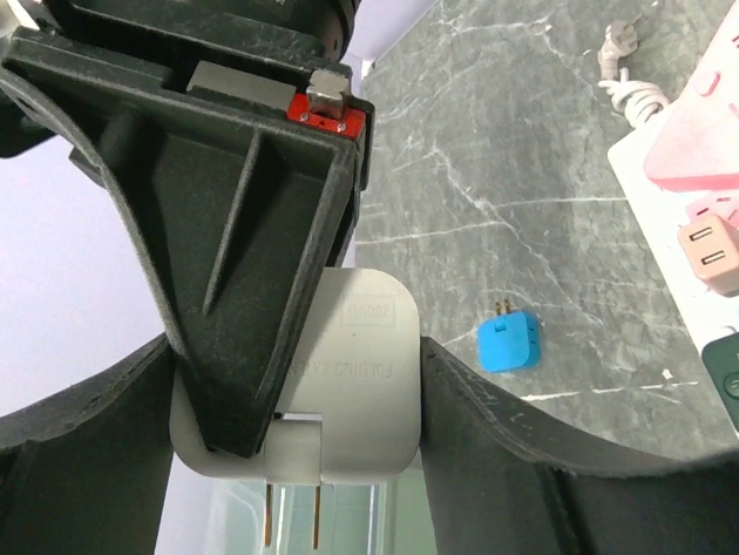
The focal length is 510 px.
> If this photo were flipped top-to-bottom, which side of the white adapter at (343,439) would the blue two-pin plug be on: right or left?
Right
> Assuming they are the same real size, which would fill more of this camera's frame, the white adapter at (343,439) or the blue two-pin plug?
The white adapter
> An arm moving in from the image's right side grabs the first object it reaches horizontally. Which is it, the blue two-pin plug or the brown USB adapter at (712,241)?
The brown USB adapter
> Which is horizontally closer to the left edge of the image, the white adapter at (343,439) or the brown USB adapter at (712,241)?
The white adapter
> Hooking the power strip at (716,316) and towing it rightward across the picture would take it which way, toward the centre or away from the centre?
Away from the centre
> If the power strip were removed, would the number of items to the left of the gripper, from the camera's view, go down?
No
